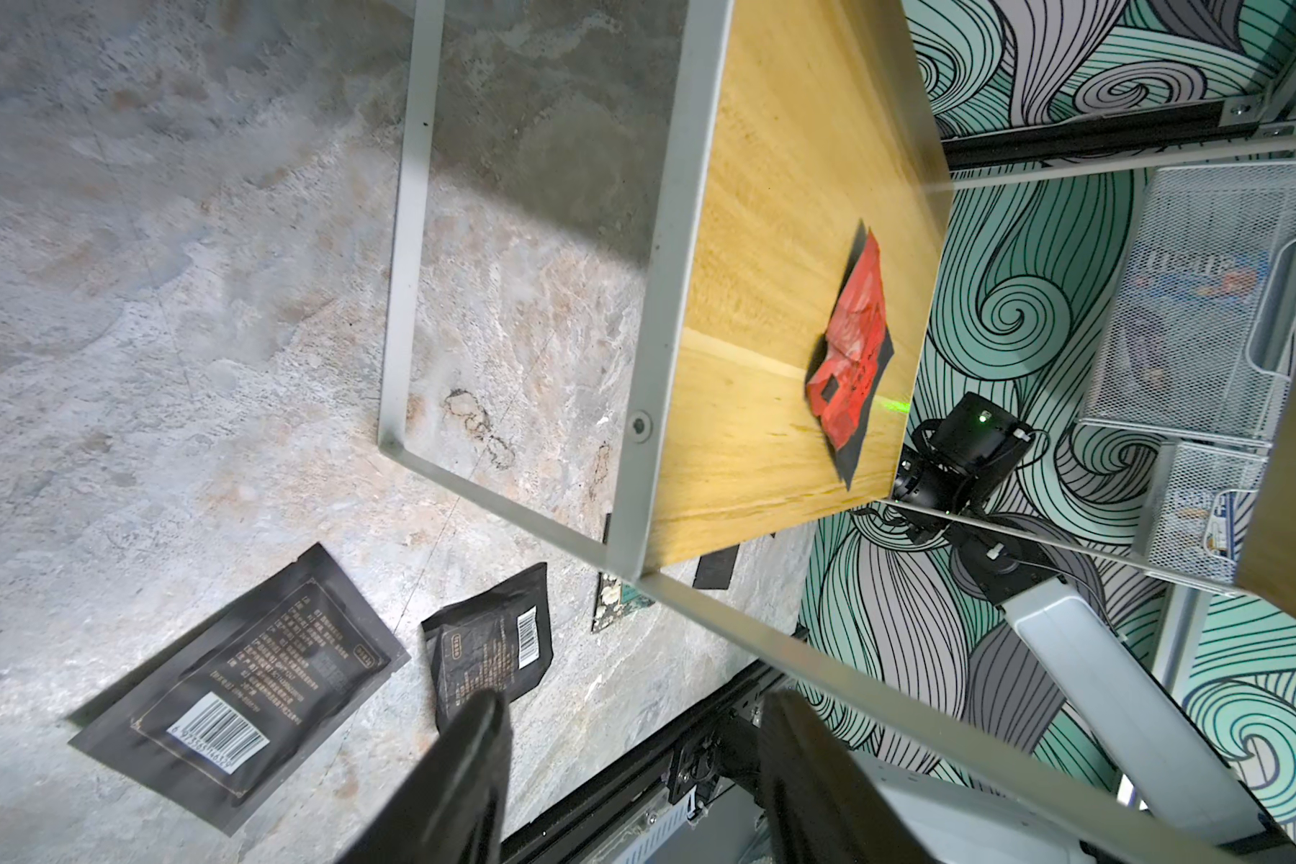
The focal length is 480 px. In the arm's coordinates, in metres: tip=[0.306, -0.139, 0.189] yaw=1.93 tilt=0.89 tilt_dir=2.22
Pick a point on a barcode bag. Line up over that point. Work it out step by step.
Barcode bag: pixel (235, 709)
Going straight down, the gripper lands at: (314, 496)
Offset right in the image ≈ -0.040 m
Offset up in the image ≈ -0.076 m
Image right, in the arm's axes = (cos(yaw), sin(yaw)) = (cos(1.93), sin(1.93)) = (-0.352, 0.936)
Image up, in the arm's axes = (-sin(yaw), cos(yaw)) = (-0.936, -0.352)
Move = offset right × image right + offset up × image up = -0.040 × (-0.352, 0.936) + (-0.076) × (-0.936, -0.352) = (0.085, -0.011) m
Goal = tip + move = (0.306, -0.139) + (0.085, -0.011) = (0.391, -0.150) m
Distance to move = √(0.085² + (-0.011)²) = 0.086 m
Already lined up (within 0.02 m)? 0.086 ≥ 0.02, so no
